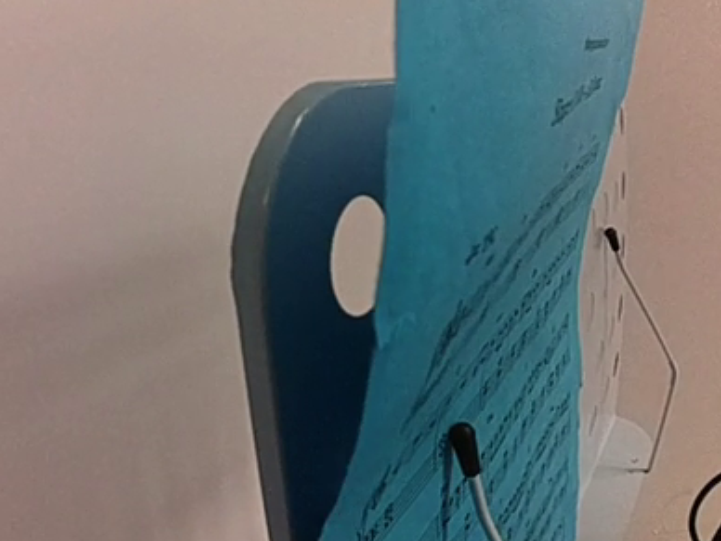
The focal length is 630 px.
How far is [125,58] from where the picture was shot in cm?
46.1

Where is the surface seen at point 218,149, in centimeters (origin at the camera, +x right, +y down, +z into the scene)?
(-13.1, -11.3, 57.0)

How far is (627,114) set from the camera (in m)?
0.711

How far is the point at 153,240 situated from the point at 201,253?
0.060 meters

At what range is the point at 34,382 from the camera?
423 mm

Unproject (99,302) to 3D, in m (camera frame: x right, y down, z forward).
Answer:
(-0.207, 0.024, 0.472)

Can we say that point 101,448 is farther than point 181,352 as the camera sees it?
No

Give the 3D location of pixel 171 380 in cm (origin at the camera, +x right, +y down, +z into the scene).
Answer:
(-17.2, 10.0, 55.4)

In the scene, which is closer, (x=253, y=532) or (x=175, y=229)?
(x=175, y=229)

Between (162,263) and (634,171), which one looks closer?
(162,263)

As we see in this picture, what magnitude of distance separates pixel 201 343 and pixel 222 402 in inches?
2.97

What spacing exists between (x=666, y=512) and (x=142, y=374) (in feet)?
2.381

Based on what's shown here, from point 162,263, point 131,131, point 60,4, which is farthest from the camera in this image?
point 162,263

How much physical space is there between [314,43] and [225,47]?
0.148m

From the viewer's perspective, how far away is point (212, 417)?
1.994 feet

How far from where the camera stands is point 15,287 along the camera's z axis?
0.402 m

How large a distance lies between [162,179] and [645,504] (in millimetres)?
761

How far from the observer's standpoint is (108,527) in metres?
0.498

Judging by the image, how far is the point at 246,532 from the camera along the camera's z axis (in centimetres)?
68.0

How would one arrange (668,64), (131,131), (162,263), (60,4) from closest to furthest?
(60,4), (131,131), (162,263), (668,64)

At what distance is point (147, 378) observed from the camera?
526 mm

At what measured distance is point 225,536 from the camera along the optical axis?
0.647 m

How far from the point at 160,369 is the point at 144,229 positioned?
12.7 cm
